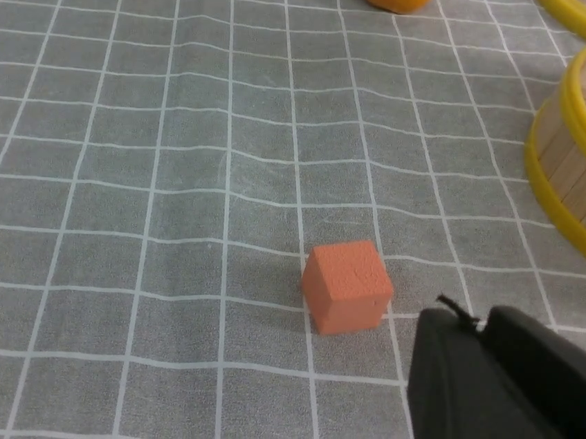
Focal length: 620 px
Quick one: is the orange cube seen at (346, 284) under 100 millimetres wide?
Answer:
Yes
